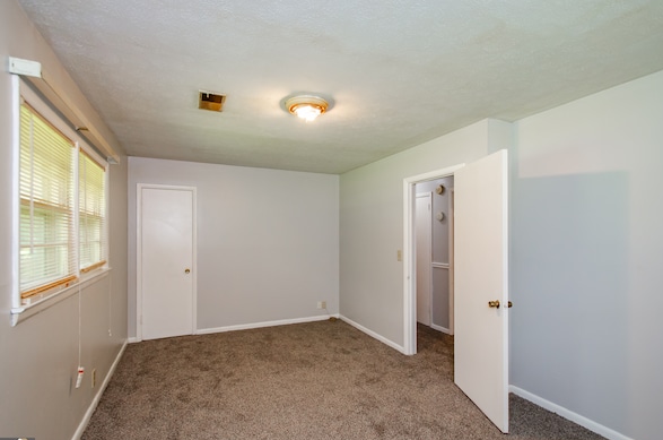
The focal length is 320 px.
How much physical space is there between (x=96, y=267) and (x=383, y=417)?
2.57 meters

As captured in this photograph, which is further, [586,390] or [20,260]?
[586,390]

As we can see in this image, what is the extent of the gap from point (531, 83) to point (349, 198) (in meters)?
3.07

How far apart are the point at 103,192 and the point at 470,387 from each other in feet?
11.9

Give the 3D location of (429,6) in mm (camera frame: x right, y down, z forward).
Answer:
(416, -907, 1379)

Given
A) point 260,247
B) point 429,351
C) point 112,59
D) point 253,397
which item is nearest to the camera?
point 112,59

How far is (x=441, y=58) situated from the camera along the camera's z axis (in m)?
1.78

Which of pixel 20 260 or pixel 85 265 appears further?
pixel 85 265

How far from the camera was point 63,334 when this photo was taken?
6.04 ft

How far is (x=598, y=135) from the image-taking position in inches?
89.8

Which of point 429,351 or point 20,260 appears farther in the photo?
point 429,351

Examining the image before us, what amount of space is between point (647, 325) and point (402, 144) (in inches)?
93.8

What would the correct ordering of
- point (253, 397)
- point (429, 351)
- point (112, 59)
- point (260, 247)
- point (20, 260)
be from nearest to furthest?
point (20, 260), point (112, 59), point (253, 397), point (429, 351), point (260, 247)

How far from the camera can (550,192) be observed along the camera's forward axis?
2.55 m

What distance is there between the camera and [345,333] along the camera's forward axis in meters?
4.42

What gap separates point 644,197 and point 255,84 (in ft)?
8.38

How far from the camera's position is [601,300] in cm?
224

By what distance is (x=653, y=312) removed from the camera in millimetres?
1997

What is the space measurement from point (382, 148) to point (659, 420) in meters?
2.97

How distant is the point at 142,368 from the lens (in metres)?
3.21

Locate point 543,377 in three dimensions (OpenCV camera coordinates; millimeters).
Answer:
(1681, 1246, 2574)

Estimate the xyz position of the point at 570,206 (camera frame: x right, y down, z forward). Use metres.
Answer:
(1.78, -0.10, 2.42)

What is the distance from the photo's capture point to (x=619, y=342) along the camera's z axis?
2.14 metres
